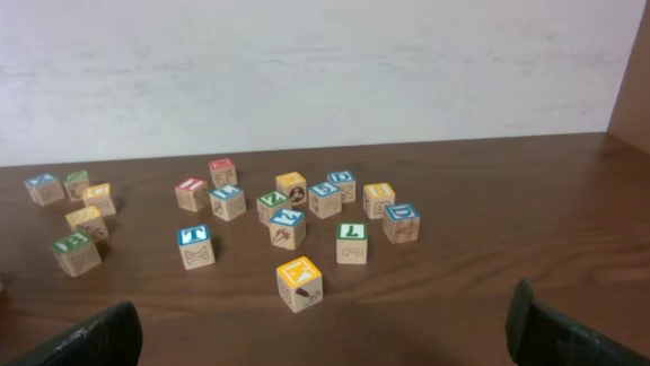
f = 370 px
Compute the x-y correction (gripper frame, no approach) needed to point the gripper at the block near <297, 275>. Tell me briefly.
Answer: You'd move 2.1 cm to the left and 11.4 cm down.
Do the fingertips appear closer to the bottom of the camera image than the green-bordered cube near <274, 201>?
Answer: Yep.
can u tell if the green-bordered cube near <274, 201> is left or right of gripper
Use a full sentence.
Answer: Compared with the jaws, the green-bordered cube near <274, 201> is off to the left.
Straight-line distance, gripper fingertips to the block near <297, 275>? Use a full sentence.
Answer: The separation between the fingertips and the block near <297, 275> measures 21.9 cm.
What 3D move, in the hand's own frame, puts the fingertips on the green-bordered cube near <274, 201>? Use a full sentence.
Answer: Go 5.4 cm to the left, 10.1 cm down and 30.6 cm forward.
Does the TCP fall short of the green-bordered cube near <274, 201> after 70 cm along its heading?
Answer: nope
